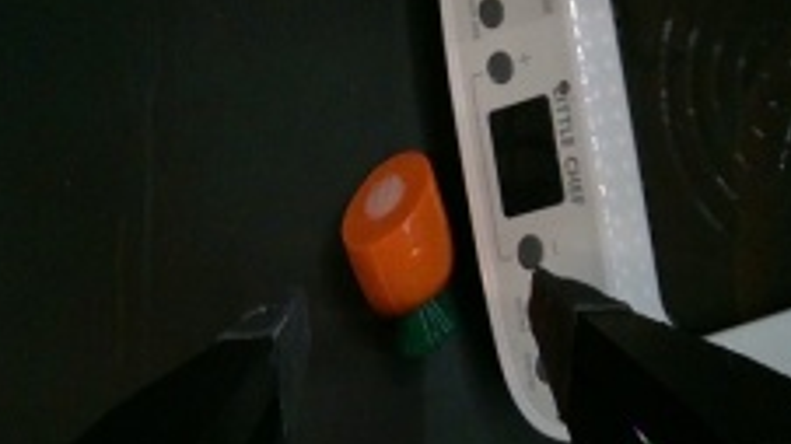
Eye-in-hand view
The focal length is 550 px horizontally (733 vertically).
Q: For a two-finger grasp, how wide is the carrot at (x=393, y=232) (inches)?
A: My estimate is 1.4 in.
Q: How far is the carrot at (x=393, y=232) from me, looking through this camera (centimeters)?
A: 17.8 cm, roughly.
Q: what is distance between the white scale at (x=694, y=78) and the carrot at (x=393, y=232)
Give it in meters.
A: Best guess: 0.112 m.
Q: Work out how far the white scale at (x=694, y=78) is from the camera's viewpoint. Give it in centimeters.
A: It's about 18.9 cm away.
